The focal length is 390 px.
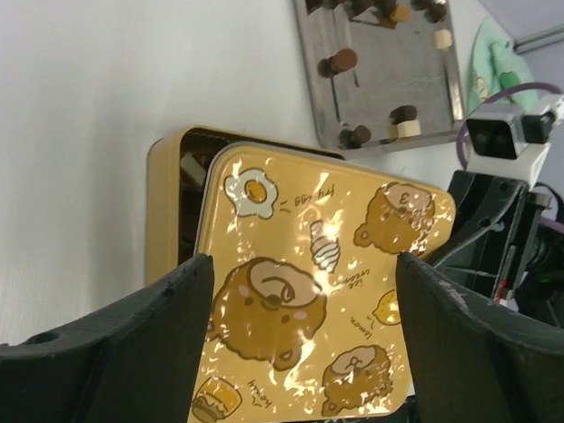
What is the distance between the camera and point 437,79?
60.6cm

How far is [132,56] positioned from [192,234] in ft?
0.50

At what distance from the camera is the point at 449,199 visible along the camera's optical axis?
27.9cm

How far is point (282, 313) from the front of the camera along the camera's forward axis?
255 millimetres

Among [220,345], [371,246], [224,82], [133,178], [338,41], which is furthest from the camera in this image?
[338,41]

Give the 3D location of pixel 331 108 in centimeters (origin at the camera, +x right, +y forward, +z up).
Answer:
(5.9, 45.7, 12.1)

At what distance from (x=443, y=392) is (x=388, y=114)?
475 mm

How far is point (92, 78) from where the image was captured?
30.2 cm

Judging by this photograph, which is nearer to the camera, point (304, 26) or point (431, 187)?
point (431, 187)

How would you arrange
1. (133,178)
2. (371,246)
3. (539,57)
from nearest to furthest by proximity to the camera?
(371,246)
(133,178)
(539,57)

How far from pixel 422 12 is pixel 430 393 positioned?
63.0 cm

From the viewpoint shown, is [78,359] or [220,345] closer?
[78,359]

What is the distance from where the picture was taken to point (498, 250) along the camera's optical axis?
0.941ft

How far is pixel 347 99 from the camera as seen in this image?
474 mm

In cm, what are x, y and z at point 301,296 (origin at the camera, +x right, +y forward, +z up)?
(1.4, 25.7, -5.6)

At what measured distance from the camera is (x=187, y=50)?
35.0 cm

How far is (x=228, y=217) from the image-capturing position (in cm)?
22.8

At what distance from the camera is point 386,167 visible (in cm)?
51.9

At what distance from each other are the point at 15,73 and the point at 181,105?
0.12 metres

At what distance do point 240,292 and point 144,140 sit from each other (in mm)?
160

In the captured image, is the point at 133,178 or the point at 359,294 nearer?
the point at 359,294

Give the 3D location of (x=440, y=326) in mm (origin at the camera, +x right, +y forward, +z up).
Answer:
(40, 96, -29)

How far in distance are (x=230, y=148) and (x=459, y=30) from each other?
0.63 m
